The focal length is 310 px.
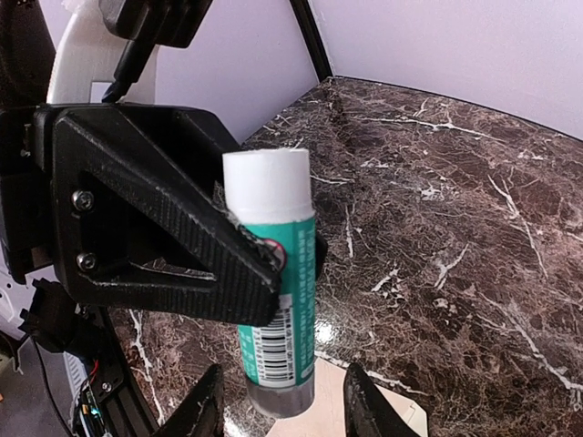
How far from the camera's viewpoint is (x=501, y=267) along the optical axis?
0.289 m

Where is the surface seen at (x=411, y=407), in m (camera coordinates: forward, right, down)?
(0.238, 0.120, 0.175)

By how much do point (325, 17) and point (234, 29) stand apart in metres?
0.222

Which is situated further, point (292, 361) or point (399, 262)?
point (399, 262)

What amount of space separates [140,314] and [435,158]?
0.506 meters

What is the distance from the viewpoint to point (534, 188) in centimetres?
32.7

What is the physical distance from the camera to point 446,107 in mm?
492

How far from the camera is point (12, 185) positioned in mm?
74

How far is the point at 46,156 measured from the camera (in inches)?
2.94

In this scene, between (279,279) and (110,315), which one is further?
(110,315)

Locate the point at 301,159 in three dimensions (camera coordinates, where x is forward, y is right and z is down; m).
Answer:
(0.072, 0.004, -0.014)

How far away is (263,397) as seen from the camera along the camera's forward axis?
8.6cm

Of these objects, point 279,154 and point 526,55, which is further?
point 526,55

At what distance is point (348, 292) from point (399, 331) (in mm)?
76

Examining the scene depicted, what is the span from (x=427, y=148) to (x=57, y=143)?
48.0 cm

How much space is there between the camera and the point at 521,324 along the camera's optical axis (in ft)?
0.793

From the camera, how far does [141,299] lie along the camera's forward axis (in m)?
0.084

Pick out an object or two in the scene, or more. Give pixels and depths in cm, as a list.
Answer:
- table (401, 228): 37.4 cm
